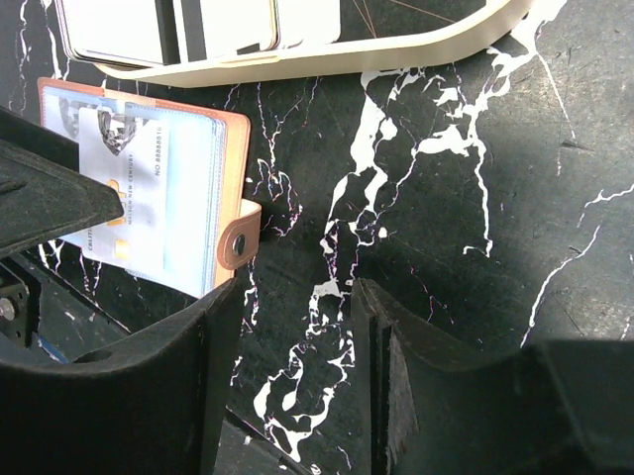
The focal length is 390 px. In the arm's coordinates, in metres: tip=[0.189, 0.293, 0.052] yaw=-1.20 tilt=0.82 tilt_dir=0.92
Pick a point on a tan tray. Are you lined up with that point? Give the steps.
Tan tray: pixel (446, 45)
Spot straight below the gripper: (337, 262)
Gap right in the image ~ 0.050 m
Gap up in the image ~ 0.081 m
Image right, in the arm's axes = (cos(yaw), sin(yaw)) = (cos(-1.20), sin(-1.20)) = (0.362, -0.932)
Image up, in the arm's axes = (-sin(yaw), cos(yaw)) = (0.932, 0.362)
Move = gap right * image right + gap up * image up = 0.050 * (0.362, -0.932) + 0.081 * (0.932, 0.362) = (0.094, -0.017) m
Goal = tip + move = (0.189, 0.293) + (0.094, -0.017) = (0.283, 0.276) m
Distance to move = sqrt(0.094**2 + (-0.017)**2) = 0.096 m
Lined up (within 0.02 m)? 0.096 >= 0.02, so no
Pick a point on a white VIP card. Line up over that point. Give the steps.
White VIP card: pixel (124, 148)
Spot straight below the gripper: (337, 262)
Gap right in the image ~ -0.115 m
Gap up in the image ~ 0.052 m
Image right, in the arm's axes = (cos(yaw), sin(yaw)) = (cos(-1.20), sin(-1.20)) = (0.362, -0.932)
Image up, in the arm's axes = (-sin(yaw), cos(yaw)) = (0.932, 0.362)
Move = gap right * image right + gap up * image up = -0.115 * (0.362, -0.932) + 0.052 * (0.932, 0.362) = (0.007, 0.126) m
Goal = tip + move = (0.189, 0.293) + (0.007, 0.126) = (0.196, 0.419) m
Distance to move = sqrt(0.007**2 + 0.126**2) = 0.126 m
Lined up already (within 0.02 m)? 0.126 >= 0.02, so no
